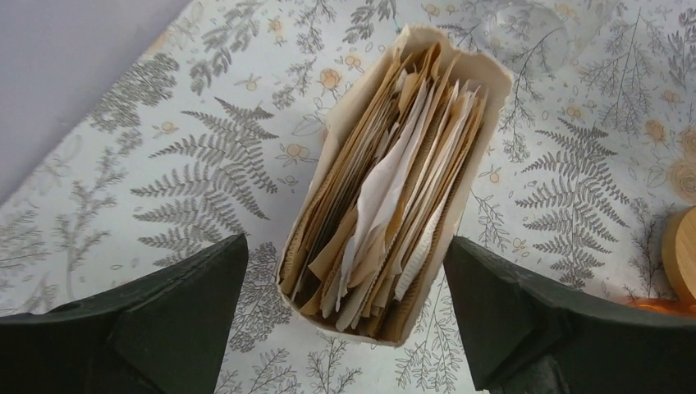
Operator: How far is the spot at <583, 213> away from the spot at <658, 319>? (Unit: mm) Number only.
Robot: 275
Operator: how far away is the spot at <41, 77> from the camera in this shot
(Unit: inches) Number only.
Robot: 9.1
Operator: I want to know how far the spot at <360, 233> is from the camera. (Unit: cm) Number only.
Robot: 12.7
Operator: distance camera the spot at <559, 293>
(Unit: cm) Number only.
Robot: 8.5
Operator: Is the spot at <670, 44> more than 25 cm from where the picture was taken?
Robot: Yes
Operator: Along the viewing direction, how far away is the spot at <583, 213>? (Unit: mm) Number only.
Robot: 296
